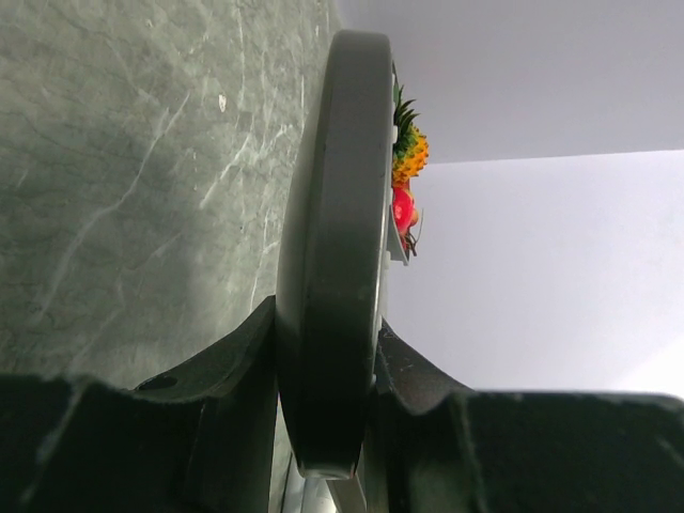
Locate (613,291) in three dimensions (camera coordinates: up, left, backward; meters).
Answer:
(-0.071, -0.604, -0.915)

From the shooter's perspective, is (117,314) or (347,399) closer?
(347,399)

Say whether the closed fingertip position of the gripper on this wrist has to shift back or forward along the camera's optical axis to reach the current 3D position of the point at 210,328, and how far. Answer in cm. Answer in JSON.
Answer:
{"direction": "forward", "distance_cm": 7.6}

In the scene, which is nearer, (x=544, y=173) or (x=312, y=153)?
(x=312, y=153)

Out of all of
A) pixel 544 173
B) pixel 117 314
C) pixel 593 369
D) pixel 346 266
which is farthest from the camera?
pixel 544 173

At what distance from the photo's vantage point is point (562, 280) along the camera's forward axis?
94.0 cm

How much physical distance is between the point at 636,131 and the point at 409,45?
1.855 feet

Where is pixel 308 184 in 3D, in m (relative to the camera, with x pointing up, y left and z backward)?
(0.013, 0.006, -0.072)

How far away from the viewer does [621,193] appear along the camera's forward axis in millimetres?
943

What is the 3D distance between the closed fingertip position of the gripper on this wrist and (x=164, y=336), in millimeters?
84

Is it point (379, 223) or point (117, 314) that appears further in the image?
point (117, 314)

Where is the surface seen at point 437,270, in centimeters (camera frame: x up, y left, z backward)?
(-2.8, -23.2, -100.3)

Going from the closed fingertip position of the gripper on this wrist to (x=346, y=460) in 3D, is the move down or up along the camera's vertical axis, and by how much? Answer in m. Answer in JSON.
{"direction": "down", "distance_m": 0.020}

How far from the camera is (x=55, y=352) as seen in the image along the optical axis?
0.438ft

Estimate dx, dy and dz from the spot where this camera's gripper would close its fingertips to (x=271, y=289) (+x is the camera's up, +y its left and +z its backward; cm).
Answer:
(-0.4, 4.5, -15.9)

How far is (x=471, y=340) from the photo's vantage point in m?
0.960

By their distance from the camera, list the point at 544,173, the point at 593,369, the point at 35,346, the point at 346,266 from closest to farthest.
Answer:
1. the point at 346,266
2. the point at 35,346
3. the point at 593,369
4. the point at 544,173

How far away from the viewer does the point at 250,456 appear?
3.29 inches

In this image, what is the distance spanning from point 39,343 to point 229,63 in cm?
19.2

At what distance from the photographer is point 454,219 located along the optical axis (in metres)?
1.016

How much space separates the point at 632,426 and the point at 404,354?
0.064 metres

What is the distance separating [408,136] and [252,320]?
0.624 meters

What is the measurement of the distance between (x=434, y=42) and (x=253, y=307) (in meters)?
0.538

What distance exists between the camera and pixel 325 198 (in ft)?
0.227

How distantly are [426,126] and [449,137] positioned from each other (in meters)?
0.075

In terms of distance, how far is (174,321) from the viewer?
195 mm

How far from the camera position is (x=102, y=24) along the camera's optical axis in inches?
6.11
